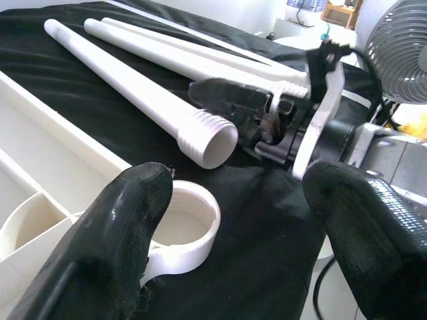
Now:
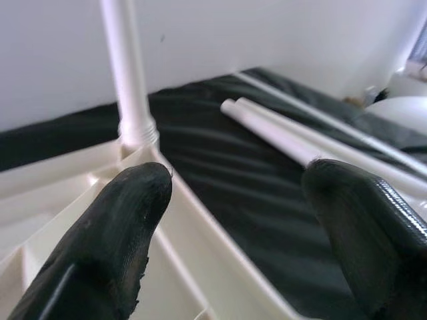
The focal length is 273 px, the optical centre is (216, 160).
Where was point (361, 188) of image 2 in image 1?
on the gripper
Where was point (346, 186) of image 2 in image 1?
on the gripper
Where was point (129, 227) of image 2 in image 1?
on the gripper
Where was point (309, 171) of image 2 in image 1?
on the gripper
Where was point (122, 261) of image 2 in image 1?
on the gripper
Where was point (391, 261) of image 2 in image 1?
on the gripper
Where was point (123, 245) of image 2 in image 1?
on the gripper
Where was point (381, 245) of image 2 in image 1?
on the gripper
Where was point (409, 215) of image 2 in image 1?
on the gripper
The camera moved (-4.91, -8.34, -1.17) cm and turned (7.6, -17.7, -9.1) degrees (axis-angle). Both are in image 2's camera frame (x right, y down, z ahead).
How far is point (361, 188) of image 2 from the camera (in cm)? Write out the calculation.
In image 1: it moves with the camera, so can't triangulate
Depth ≈ 6.9 cm
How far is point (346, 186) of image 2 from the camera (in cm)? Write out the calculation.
In image 1: it moves with the camera, so can't triangulate
Depth ≈ 7.2 cm
